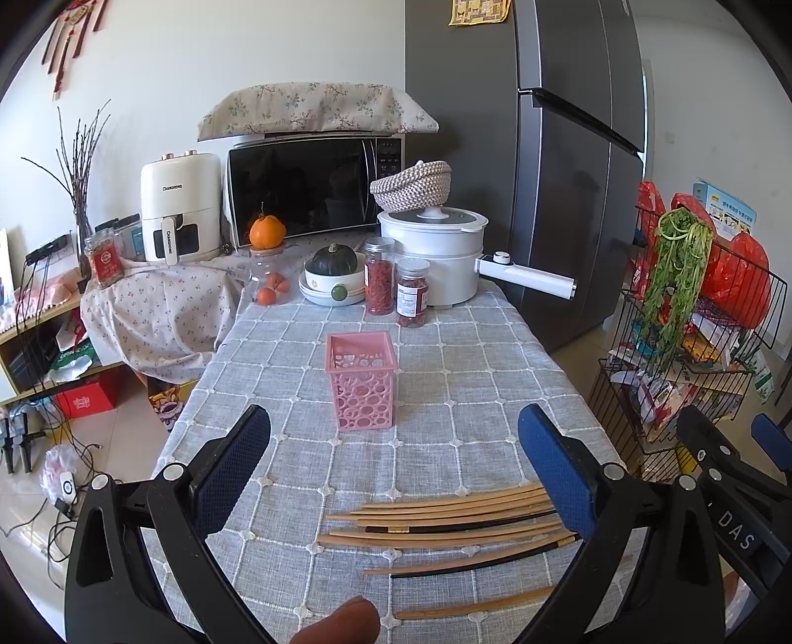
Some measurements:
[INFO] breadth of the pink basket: 7.0 cm
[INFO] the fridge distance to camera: 50.4 cm
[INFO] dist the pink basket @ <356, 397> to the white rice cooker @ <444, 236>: 34.9 cm
